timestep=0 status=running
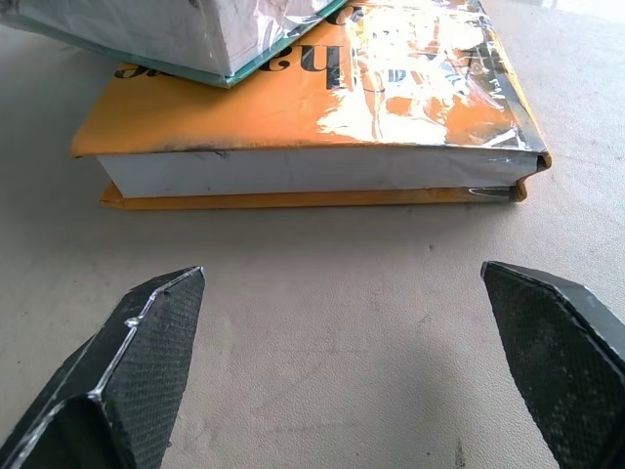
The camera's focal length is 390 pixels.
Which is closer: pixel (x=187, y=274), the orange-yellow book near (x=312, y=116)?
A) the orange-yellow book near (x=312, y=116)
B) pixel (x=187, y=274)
B

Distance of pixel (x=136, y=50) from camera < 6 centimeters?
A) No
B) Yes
A

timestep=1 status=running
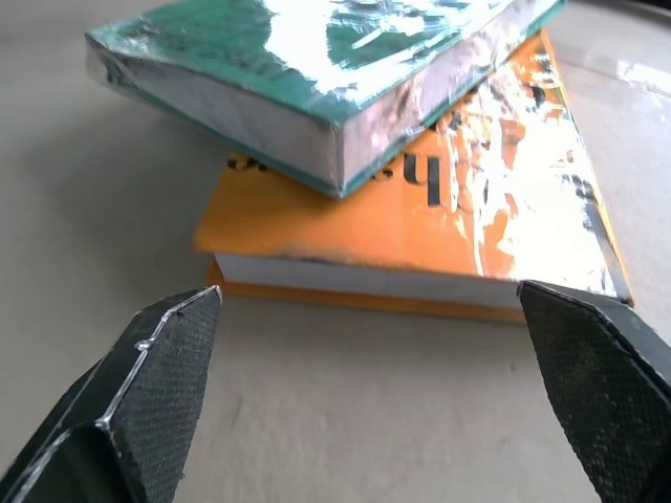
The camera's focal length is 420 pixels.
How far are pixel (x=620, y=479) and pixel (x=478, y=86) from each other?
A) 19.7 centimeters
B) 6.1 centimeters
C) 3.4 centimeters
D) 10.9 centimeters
A

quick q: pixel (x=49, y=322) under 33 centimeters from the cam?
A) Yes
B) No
A

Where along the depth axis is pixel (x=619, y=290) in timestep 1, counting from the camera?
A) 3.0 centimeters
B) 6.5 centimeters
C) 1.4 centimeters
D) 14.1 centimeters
D

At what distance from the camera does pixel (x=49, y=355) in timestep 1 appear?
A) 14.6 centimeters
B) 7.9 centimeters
A

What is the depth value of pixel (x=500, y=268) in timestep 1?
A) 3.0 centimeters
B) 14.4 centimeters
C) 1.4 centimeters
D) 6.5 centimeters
B

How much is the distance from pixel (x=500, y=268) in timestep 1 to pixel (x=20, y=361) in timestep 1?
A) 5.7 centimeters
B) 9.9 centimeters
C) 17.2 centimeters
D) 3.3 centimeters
C

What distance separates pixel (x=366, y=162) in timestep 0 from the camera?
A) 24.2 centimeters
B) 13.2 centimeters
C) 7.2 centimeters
B

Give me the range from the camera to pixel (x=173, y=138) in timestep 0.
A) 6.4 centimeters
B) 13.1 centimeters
B

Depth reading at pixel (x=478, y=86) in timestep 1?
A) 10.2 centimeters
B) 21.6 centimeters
B

